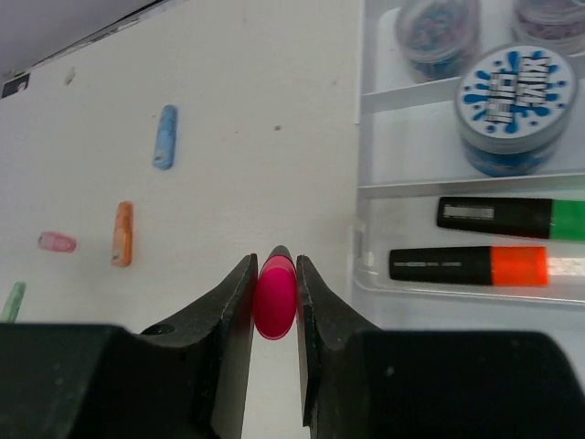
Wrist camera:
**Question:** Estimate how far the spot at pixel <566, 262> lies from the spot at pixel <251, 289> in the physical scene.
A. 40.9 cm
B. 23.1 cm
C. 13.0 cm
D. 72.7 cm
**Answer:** B

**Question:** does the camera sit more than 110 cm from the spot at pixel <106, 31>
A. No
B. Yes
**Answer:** A

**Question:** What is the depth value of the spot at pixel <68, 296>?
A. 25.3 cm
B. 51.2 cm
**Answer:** B

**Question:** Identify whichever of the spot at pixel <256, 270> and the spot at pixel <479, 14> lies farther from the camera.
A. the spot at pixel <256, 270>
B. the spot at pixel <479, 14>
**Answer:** B

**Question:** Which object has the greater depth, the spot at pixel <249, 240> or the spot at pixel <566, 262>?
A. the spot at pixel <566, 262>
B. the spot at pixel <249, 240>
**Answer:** B

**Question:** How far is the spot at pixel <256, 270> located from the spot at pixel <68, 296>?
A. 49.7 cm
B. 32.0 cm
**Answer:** A

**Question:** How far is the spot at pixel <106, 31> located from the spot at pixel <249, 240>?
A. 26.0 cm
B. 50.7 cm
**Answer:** B

